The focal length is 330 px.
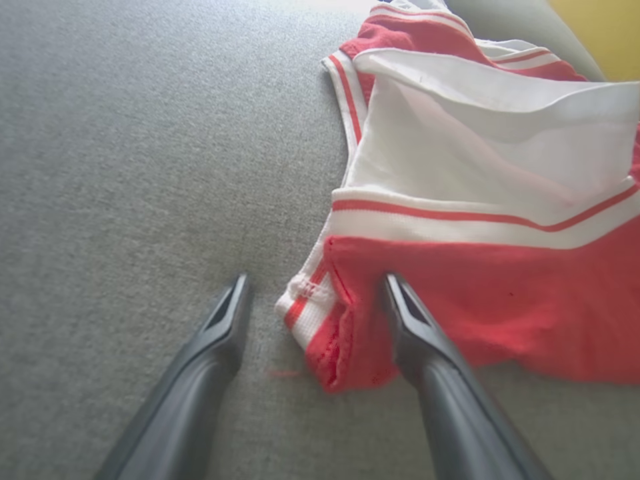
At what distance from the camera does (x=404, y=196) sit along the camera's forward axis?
114mm

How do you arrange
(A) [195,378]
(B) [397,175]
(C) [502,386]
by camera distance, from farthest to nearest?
(B) [397,175]
(C) [502,386]
(A) [195,378]

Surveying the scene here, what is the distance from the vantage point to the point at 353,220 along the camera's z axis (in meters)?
0.107

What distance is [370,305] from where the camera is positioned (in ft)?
0.329

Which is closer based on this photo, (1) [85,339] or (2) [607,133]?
(1) [85,339]

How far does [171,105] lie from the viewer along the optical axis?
0.425 ft

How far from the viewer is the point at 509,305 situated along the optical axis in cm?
11.1

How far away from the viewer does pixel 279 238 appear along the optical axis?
0.367 feet

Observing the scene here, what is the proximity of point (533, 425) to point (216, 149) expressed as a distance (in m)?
0.148

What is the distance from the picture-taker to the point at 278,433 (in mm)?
84

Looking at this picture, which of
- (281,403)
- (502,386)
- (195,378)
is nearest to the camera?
(195,378)

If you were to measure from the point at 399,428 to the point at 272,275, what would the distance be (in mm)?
60

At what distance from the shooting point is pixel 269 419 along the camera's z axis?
0.085 m

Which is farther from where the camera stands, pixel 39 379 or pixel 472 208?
pixel 472 208

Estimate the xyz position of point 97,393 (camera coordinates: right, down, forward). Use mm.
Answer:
(-55, 38, 77)

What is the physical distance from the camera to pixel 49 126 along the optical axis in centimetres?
10.9

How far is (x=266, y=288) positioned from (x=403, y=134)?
87 mm

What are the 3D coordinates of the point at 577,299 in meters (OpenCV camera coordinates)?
(0.095, 0.022, 0.118)

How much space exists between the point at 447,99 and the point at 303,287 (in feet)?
0.331

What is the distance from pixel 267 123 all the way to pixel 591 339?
149 mm

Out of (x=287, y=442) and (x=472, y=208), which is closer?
(x=287, y=442)

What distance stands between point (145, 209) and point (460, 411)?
0.102 m

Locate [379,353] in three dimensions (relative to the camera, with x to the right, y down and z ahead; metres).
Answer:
(0.018, 0.034, 0.097)
